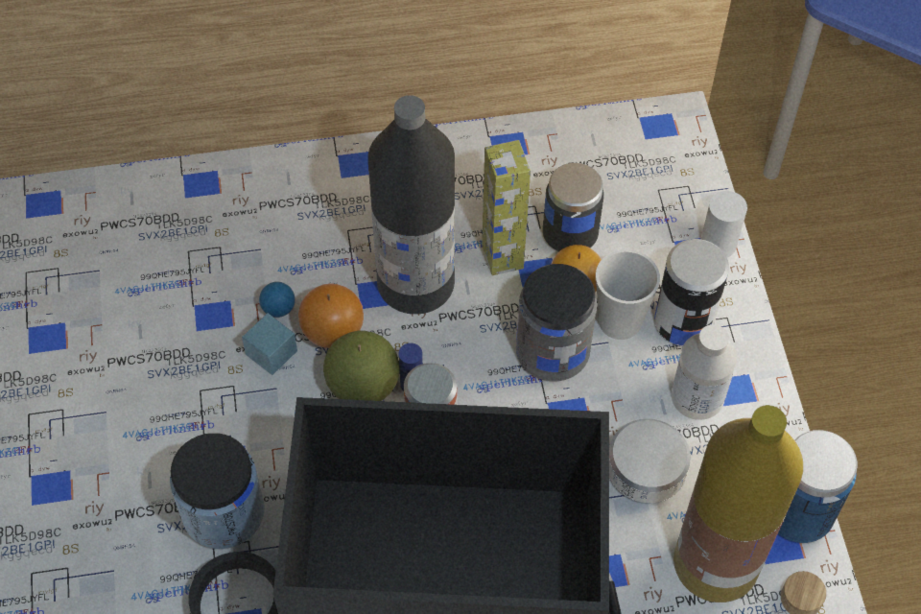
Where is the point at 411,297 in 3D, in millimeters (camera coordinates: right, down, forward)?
(-54, -10, 1715)

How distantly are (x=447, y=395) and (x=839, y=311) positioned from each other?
4.439ft

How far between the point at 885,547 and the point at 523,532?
1.078m

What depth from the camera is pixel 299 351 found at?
171.8 centimetres

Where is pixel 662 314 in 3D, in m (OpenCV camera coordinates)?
(0.220, 0.008, 1.696)

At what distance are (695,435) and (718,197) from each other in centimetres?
27.2

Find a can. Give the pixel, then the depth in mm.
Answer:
(691, 290), 1623 mm

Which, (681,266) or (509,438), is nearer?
(509,438)

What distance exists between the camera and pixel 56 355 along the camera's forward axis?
1714 mm

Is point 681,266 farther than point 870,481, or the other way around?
point 870,481

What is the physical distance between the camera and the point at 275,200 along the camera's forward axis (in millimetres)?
1826

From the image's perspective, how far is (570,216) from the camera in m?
1.719

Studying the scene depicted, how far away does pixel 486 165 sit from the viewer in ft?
5.402

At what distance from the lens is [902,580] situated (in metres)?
2.448

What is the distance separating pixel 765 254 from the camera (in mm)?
2771

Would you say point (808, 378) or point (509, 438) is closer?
point (509, 438)

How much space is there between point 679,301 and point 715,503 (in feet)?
1.011

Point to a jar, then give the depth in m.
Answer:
(573, 206), 1.706 m

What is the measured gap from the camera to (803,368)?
2.648 m
